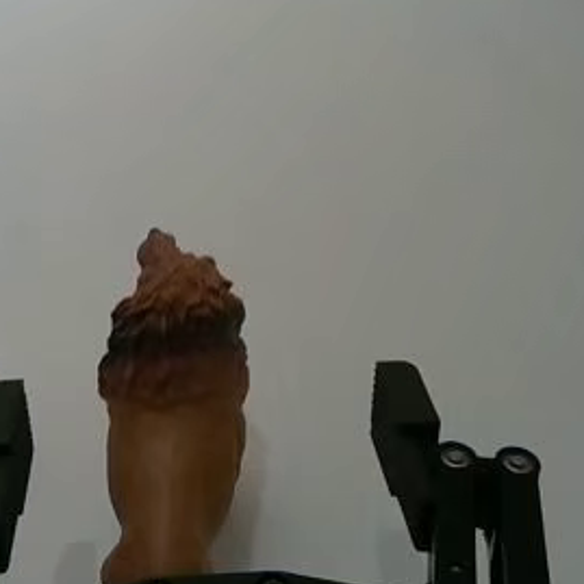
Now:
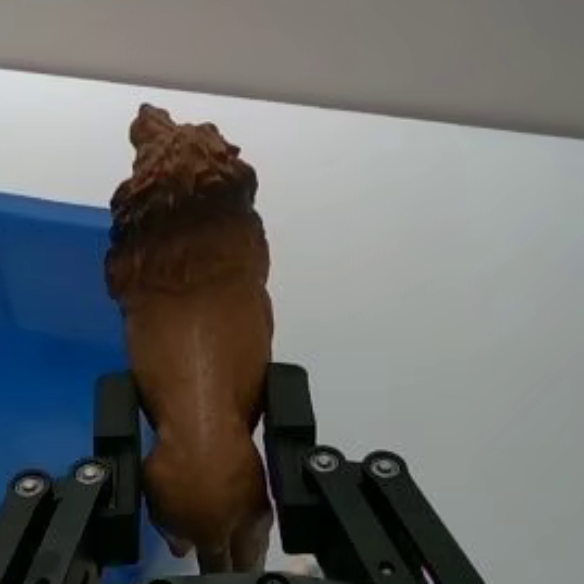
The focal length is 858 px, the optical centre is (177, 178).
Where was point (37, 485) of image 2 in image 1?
on the gripper
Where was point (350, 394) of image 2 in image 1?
out of view
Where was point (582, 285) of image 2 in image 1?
[207, 1]
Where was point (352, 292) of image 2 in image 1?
out of view
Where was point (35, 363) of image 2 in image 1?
out of view
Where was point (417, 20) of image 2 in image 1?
out of view
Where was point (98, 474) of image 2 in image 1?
on the gripper
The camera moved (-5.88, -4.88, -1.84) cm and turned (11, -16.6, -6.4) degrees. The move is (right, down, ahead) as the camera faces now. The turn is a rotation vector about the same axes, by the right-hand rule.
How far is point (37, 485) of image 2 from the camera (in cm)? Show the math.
Same point in image 1: it moves with the camera, so can't triangulate
Estimated depth ≈ 14.2 cm
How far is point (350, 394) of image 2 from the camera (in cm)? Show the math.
Same point in image 1: out of view, so can't triangulate
Estimated depth ≈ 36.2 cm
